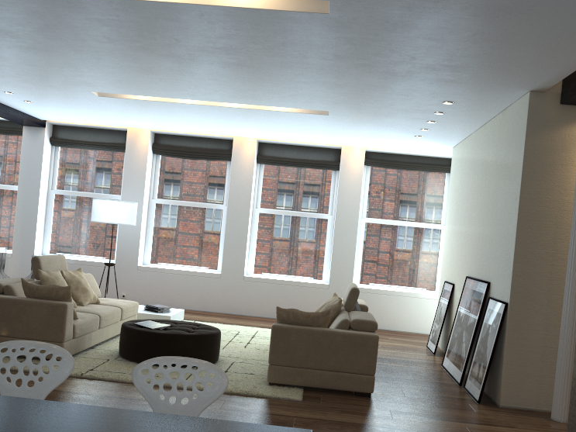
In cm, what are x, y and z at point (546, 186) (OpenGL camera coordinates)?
(243, 28, -649)

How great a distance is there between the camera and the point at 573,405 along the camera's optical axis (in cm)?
460

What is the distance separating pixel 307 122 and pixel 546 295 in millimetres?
4222

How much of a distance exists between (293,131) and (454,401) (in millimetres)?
5166

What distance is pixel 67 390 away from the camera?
5561mm

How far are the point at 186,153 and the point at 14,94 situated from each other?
3289 mm

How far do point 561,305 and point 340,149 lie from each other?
6050mm

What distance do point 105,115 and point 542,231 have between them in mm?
6781

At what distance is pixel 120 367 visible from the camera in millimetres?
6552

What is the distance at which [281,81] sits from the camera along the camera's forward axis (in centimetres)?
713

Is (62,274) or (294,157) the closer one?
(62,274)

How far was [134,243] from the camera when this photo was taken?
11770 mm

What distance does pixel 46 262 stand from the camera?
25.3 ft

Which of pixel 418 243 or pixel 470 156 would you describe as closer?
pixel 470 156

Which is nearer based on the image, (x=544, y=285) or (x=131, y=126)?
(x=544, y=285)

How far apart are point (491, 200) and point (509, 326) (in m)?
1.68

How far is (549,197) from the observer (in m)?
6.48

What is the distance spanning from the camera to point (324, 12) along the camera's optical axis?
4869 millimetres

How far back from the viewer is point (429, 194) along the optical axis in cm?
1187

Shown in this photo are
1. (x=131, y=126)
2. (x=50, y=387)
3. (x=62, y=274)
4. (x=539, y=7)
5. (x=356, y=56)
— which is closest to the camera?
(x=50, y=387)

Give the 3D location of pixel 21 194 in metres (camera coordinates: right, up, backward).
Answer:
(-4.62, 0.37, -11.92)

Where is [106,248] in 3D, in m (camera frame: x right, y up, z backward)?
(-3.21, -0.58, -12.14)

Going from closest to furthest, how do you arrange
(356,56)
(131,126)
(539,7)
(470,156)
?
(539,7) < (356,56) < (470,156) < (131,126)
